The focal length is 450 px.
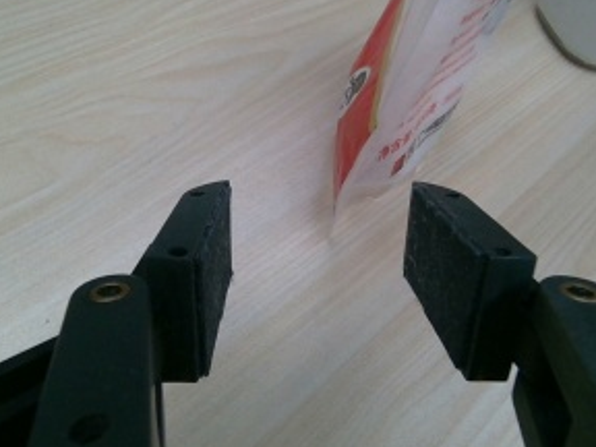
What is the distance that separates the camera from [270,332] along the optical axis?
0.158m

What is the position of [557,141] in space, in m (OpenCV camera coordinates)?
(0.131, -0.041, 0.227)

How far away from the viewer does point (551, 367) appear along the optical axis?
0.067 metres

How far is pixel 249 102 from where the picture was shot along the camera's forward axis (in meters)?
0.210

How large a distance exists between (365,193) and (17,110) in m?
0.152

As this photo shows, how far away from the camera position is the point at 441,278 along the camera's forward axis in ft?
0.305

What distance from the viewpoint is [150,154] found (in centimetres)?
18.8

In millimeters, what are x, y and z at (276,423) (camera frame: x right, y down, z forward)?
(-7, 64, 143)

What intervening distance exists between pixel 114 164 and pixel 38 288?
0.057 meters

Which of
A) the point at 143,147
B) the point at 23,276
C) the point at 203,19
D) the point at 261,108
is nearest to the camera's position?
the point at 23,276

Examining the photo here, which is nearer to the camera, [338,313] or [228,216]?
[228,216]

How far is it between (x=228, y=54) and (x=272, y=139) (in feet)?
0.189

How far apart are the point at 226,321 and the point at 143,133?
0.091m

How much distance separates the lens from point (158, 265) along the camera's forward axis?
0.255 feet

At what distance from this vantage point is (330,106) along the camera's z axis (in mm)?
216

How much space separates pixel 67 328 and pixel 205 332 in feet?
0.082

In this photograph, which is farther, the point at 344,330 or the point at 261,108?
the point at 261,108

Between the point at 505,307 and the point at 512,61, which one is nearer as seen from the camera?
the point at 505,307

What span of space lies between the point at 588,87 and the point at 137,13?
25.1 cm

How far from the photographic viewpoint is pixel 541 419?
0.070 meters

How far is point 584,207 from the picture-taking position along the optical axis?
20.8cm

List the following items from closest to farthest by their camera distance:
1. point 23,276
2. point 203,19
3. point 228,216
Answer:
point 228,216 < point 23,276 < point 203,19

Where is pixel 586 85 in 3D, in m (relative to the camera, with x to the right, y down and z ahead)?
(0.163, -0.078, 0.254)
